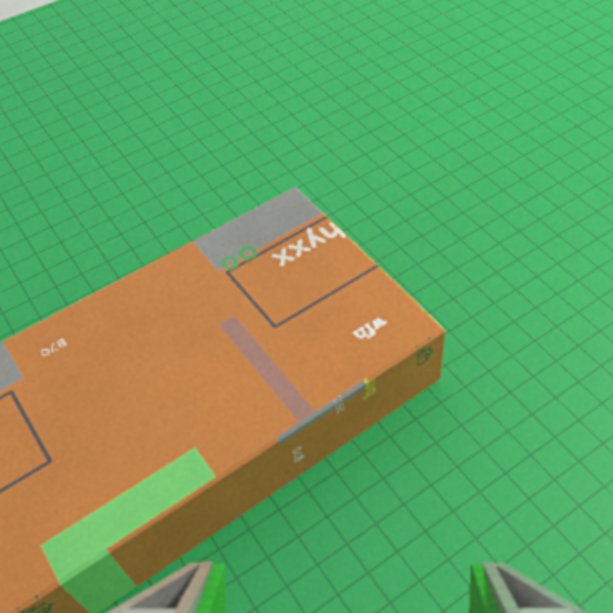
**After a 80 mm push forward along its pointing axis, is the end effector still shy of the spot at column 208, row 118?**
Yep.

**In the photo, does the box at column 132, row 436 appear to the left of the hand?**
Yep.

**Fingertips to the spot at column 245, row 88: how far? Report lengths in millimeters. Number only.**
215

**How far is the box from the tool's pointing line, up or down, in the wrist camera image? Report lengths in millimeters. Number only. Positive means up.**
12

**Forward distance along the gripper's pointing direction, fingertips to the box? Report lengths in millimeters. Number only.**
49

